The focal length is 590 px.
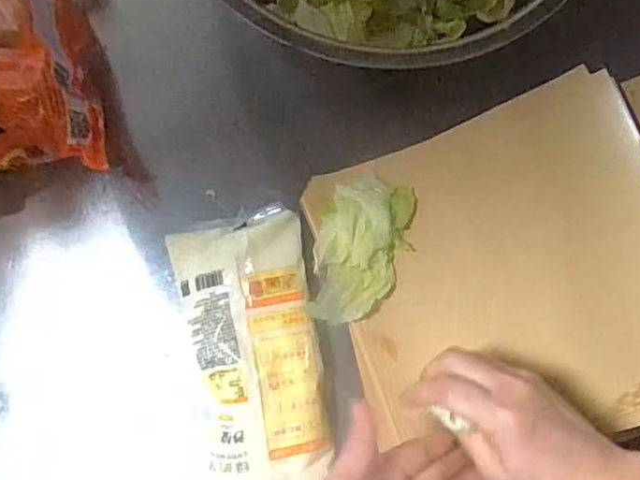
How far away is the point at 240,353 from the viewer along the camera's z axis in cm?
50.8

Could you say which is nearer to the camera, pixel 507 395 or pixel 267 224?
pixel 507 395

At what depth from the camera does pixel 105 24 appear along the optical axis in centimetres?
63.1

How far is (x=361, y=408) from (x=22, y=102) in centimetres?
36.7

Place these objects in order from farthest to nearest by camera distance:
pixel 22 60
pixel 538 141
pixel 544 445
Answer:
pixel 538 141, pixel 22 60, pixel 544 445

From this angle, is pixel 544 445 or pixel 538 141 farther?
pixel 538 141

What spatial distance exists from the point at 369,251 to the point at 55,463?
1.214 feet

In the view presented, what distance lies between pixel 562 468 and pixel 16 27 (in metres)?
0.552

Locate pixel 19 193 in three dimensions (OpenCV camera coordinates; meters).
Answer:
(-0.282, -0.044, 0.577)

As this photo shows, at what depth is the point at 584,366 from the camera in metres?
0.536

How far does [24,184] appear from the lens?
577 millimetres

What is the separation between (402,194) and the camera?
0.549m

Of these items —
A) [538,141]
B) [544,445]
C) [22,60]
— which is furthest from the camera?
[538,141]

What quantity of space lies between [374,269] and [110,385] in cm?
30.7

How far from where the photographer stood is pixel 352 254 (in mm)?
531

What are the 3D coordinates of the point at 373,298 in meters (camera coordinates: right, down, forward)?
(0.050, 0.054, 0.532)

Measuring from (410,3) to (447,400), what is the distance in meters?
0.377

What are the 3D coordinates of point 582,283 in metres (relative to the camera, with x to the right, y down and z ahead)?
(0.254, 0.042, 0.550)

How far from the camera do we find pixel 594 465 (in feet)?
1.280

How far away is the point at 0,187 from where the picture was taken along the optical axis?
1.843ft

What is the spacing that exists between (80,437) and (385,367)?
319 mm

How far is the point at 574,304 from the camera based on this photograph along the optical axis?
55.0cm
